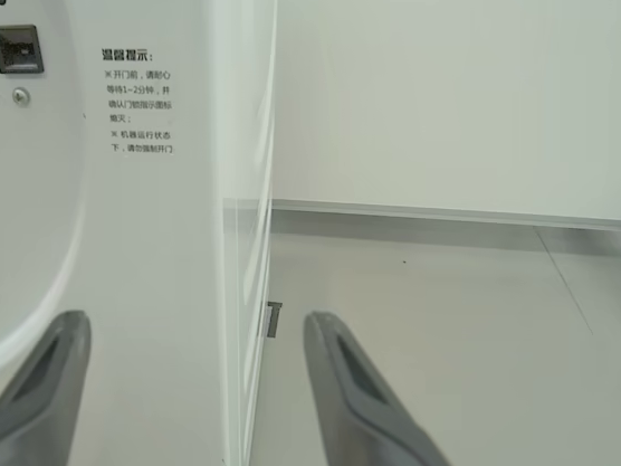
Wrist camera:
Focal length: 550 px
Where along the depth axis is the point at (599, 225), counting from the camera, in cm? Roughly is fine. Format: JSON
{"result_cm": 94}

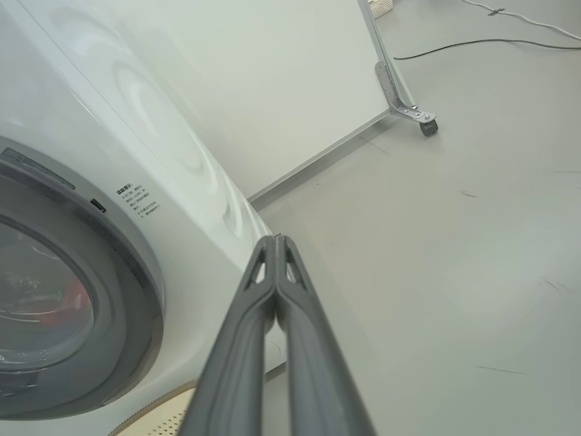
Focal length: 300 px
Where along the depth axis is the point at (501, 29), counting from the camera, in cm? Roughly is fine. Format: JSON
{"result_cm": 116}

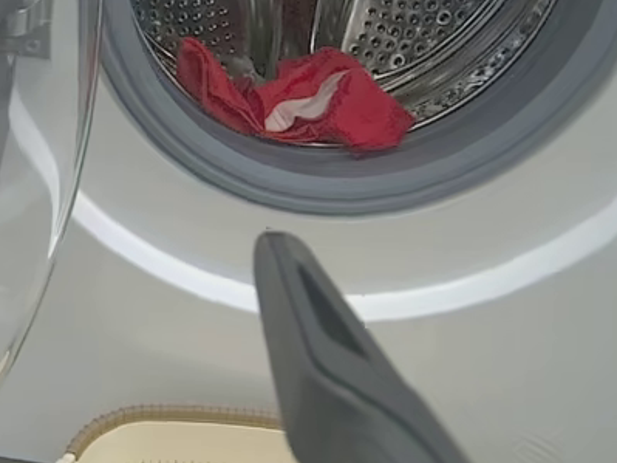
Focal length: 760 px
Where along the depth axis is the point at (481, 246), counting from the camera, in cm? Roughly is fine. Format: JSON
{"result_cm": 53}

